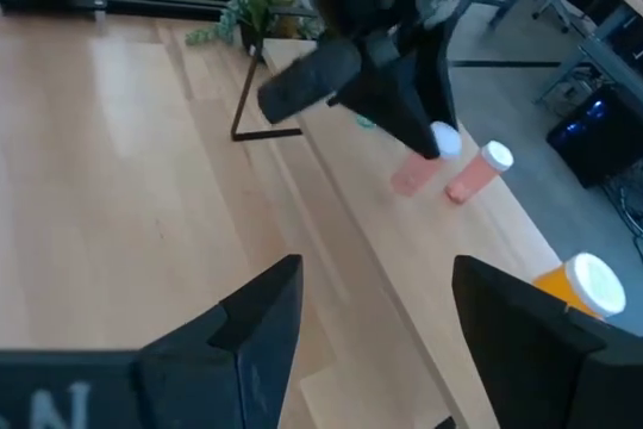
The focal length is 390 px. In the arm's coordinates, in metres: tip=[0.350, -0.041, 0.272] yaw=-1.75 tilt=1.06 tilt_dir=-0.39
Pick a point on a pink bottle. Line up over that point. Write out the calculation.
Pink bottle: pixel (489, 162)
Spot straight below the gripper: (228, 427)
Offset right in the picture: about 0.153 m
Offset up in the picture: about 0.175 m
Picture right, in the arm's axes = (cos(yaw), sin(yaw)) = (cos(-1.75), sin(-1.75)) = (-0.178, -0.984)
Picture up, in the arm's axes = (-sin(yaw), cos(yaw)) = (0.984, -0.178)
Move = offset right * picture right + offset up * picture up = 0.153 * (-0.178, -0.984) + 0.175 * (0.984, -0.178) = (0.145, -0.182) m
New position = tip + move = (0.350, -0.041) + (0.145, -0.182) = (0.495, -0.223) m
Distance to move = sqrt(0.145^2 + (-0.182)^2) = 0.233 m
Already lined up (within 0.02 m)? 0.233 >= 0.02, so no
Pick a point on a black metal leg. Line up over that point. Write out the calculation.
Black metal leg: pixel (236, 137)
Spot straight below the gripper: (228, 427)
Offset right in the picture: about -0.050 m (measured in the arm's xy plane; from this camera angle, the point appears right of the landing spot)
Offset up in the picture: about 0.321 m
Picture right, in the arm's axes = (cos(yaw), sin(yaw)) = (cos(-1.75), sin(-1.75)) = (-0.178, -0.984)
Picture up, in the arm's axes = (-sin(yaw), cos(yaw)) = (0.984, -0.178)
Move = offset right * picture right + offset up * picture up = -0.050 * (-0.178, -0.984) + 0.321 * (0.984, -0.178) = (0.325, -0.008) m
New position = tip + move = (0.350, -0.041) + (0.325, -0.008) = (0.675, -0.049) m
Distance to move = sqrt(0.325^2 + (-0.008)^2) = 0.325 m
Already lined up (within 0.02 m)? 0.325 >= 0.02, so no
